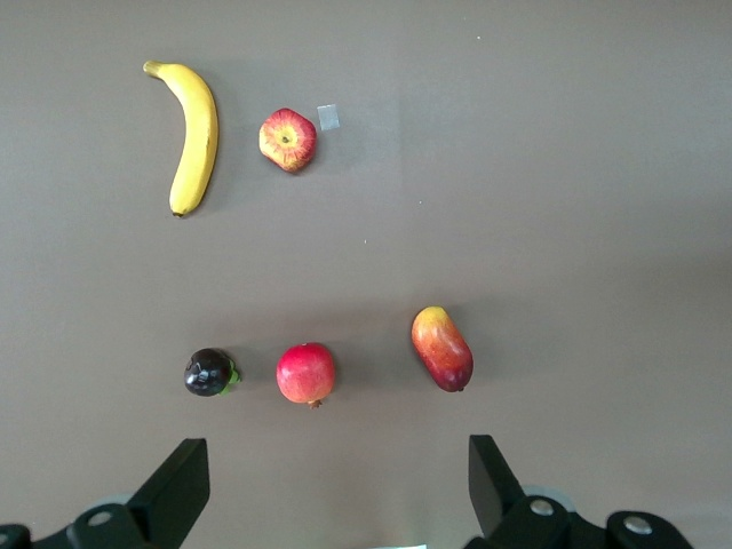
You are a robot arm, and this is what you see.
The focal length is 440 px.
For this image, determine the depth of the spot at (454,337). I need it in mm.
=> 572 mm
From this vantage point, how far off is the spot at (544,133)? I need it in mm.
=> 580 mm
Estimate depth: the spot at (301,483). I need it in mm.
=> 662 mm
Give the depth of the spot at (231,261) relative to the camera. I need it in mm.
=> 600 mm
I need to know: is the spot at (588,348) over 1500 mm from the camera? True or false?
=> false
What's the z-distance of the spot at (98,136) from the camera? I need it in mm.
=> 568 mm
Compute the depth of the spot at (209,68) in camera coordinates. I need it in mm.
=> 557 mm
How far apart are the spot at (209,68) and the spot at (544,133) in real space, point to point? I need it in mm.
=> 440 mm
